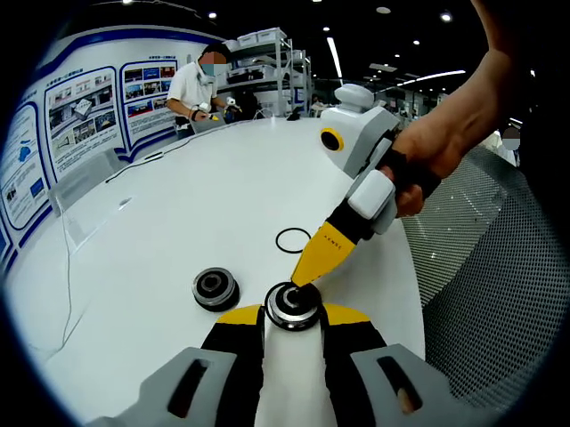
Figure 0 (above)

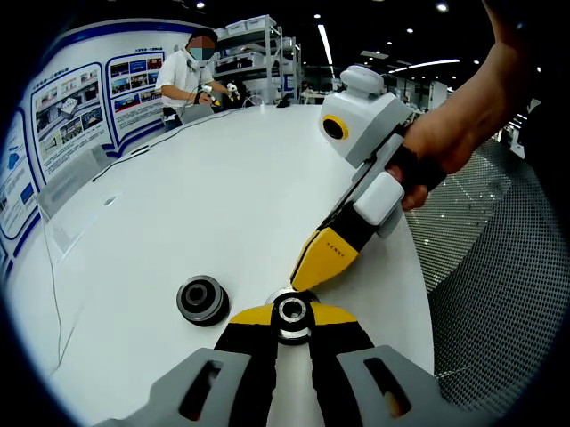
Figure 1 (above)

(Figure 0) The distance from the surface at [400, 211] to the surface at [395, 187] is 3 centimetres.
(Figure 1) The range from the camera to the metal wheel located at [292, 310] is 13 centimetres.
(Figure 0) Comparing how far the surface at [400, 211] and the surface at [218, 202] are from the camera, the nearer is the surface at [400, 211].
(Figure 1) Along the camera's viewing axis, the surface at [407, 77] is 407 centimetres out.
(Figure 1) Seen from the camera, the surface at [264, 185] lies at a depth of 29 centimetres.
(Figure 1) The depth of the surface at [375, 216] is 11 centimetres.
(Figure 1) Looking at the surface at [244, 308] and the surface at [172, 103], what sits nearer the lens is the surface at [244, 308].
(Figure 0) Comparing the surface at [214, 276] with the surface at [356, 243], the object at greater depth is the surface at [214, 276].
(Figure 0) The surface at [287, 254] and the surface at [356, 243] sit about 10 centimetres from each other.
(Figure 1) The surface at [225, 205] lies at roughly 25 centimetres from the camera.
